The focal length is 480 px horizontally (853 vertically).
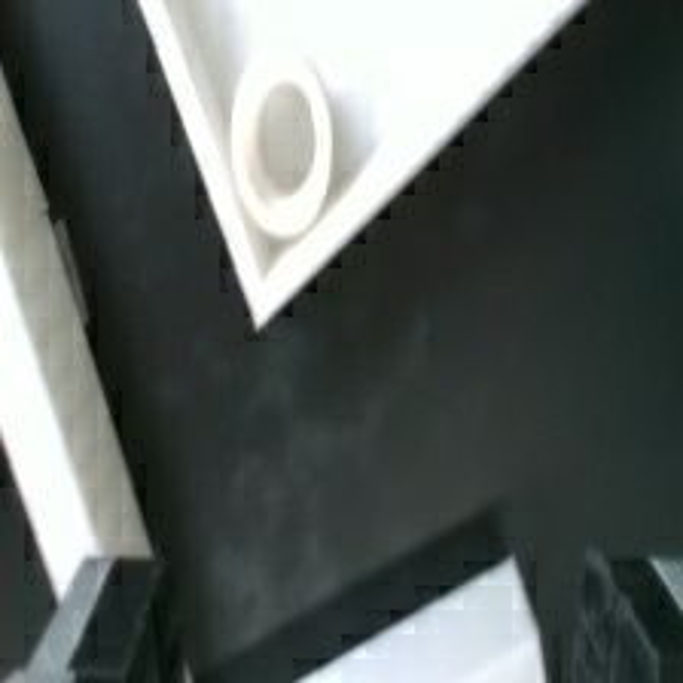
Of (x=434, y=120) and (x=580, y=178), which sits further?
(x=580, y=178)

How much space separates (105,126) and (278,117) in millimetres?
66

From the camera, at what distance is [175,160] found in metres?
0.185

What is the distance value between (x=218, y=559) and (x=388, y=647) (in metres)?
0.079

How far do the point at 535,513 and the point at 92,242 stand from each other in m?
0.197

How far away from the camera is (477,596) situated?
213mm

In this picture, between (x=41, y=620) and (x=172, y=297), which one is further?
(x=41, y=620)

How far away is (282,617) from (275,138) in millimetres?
121

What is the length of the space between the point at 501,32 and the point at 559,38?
0.117 feet

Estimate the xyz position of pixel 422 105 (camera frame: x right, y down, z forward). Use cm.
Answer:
(2.9, -4.9, 18.2)

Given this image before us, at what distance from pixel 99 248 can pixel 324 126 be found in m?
0.098

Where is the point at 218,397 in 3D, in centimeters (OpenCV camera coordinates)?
(-5.4, 1.5, 20.2)

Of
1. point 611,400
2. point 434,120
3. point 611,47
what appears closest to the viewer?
point 434,120

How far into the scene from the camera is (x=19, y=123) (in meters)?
0.182

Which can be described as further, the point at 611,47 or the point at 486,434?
the point at 486,434

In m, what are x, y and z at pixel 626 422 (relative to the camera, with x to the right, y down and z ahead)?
(0.121, 0.021, 0.209)

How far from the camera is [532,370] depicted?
20.4cm

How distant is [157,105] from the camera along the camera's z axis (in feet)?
0.597

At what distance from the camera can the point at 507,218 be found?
19.3 cm

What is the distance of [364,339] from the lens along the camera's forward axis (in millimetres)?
199

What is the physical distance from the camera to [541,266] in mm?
196

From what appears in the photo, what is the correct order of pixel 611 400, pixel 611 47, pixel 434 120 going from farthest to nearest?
pixel 611 400 → pixel 611 47 → pixel 434 120

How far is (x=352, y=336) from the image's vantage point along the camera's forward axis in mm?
199
